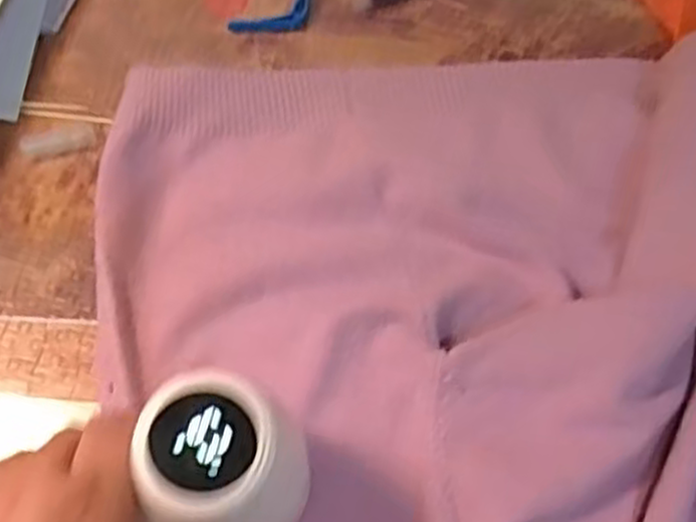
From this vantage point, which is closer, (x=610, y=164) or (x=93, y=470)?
(x=93, y=470)

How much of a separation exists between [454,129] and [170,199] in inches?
6.32

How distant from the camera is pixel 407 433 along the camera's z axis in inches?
13.76

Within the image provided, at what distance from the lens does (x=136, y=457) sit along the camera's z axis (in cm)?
26.7

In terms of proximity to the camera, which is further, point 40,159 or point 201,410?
point 40,159

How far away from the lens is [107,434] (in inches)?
11.01

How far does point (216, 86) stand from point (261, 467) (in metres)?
0.25

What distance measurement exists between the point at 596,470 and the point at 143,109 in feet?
0.95

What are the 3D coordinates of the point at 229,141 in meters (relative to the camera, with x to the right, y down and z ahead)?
(-0.065, -0.066, 0.432)

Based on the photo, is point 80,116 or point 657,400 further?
point 80,116

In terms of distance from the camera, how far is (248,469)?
0.861ft

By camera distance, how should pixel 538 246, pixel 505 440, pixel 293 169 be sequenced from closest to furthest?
pixel 505 440 < pixel 538 246 < pixel 293 169

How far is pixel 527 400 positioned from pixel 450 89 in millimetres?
201

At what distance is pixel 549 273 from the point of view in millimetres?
384

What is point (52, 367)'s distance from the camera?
1.221ft

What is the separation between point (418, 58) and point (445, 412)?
0.23 meters

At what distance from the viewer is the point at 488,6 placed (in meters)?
0.50

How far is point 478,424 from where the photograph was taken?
1.116 feet

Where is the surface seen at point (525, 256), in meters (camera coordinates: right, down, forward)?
(0.087, -0.002, 0.387)

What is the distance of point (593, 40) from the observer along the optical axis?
0.49m

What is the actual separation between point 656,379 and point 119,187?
27.3 cm

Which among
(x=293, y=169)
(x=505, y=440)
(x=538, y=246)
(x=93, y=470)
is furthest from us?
(x=293, y=169)

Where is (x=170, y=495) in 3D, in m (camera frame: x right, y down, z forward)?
(-0.060, 0.079, 0.260)
